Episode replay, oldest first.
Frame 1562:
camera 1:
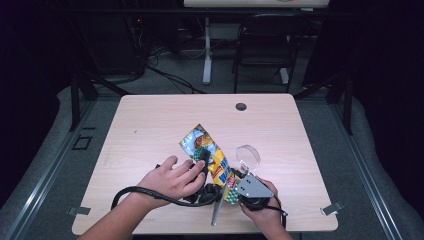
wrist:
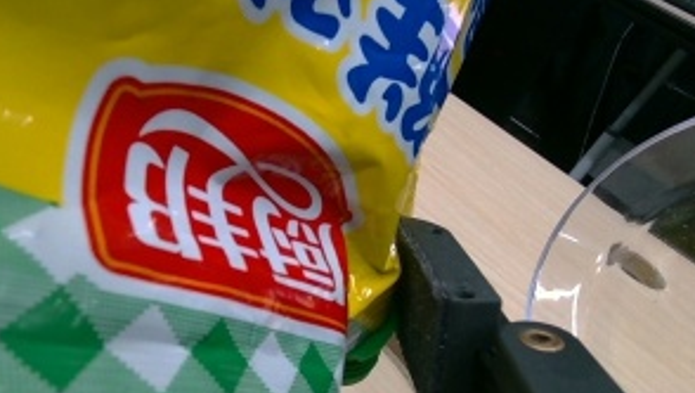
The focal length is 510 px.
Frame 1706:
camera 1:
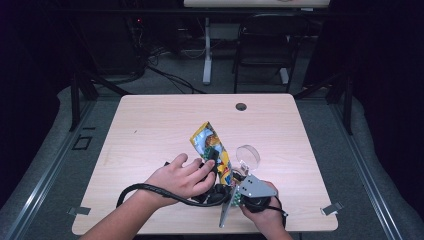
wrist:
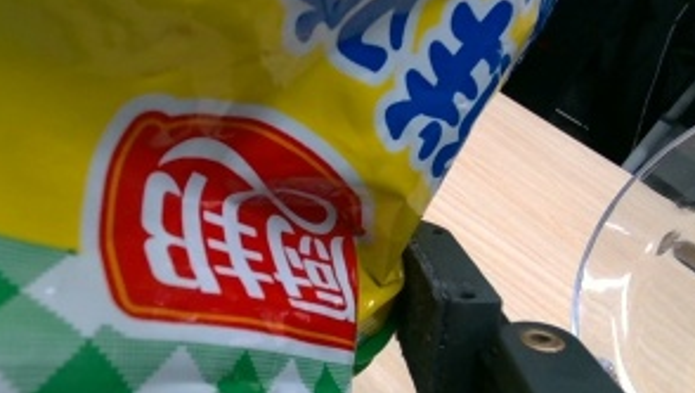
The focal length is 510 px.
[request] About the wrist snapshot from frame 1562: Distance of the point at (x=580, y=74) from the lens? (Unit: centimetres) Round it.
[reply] Approximately 182 centimetres.
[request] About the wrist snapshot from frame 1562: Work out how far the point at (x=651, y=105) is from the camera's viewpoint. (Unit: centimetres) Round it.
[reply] Close to 153 centimetres.
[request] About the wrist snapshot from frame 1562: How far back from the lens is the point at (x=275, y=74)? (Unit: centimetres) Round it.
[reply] Close to 7 centimetres.
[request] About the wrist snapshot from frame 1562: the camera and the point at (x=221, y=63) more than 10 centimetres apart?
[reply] no
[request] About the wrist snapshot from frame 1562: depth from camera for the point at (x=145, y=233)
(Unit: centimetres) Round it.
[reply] The camera is 6 centimetres from the point at (x=145, y=233).
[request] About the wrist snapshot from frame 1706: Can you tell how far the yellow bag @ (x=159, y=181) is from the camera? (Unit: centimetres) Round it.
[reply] Depth: 6 centimetres.
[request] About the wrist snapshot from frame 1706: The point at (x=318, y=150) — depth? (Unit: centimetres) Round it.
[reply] Looks like 7 centimetres.
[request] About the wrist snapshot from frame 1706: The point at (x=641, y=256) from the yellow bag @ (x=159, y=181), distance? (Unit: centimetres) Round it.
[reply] Straight line: 12 centimetres.
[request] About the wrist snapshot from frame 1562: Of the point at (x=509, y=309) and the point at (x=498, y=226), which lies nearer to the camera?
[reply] It's the point at (x=509, y=309).
